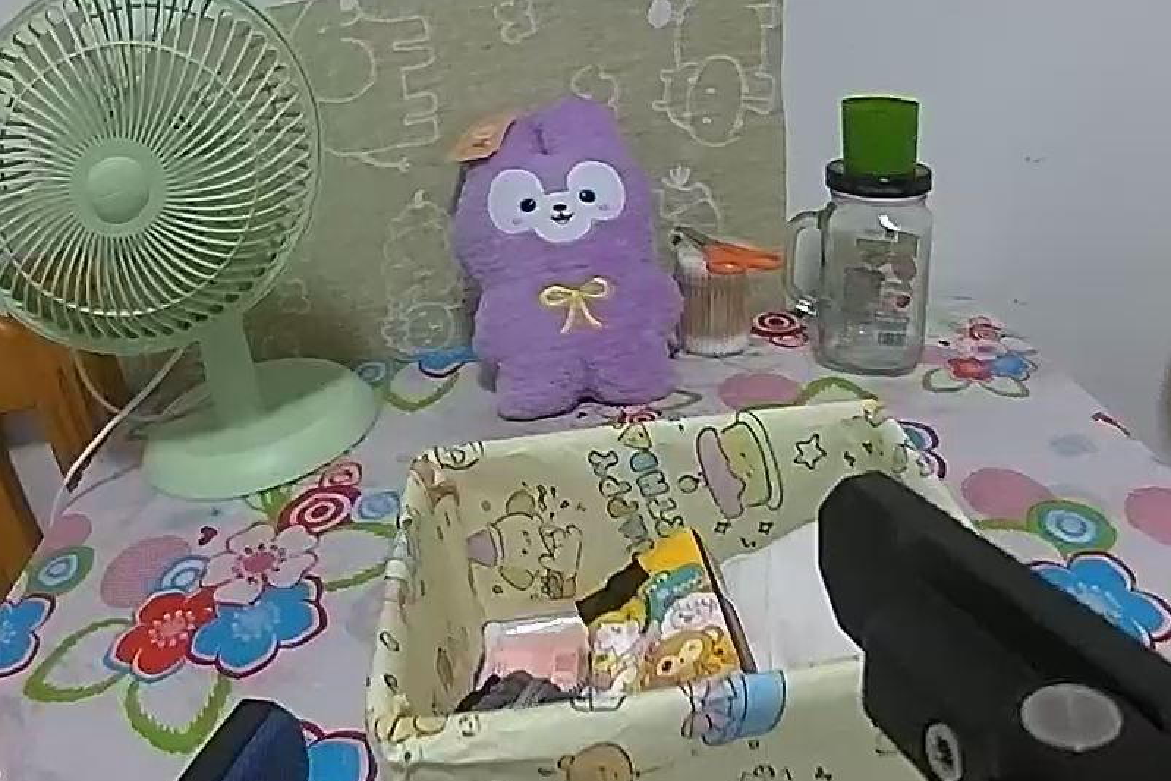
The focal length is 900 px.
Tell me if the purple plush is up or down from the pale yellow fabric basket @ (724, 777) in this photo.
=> Up
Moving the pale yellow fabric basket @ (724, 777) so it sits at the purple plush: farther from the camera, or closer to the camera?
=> Farther
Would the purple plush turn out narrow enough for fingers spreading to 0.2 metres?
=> Yes
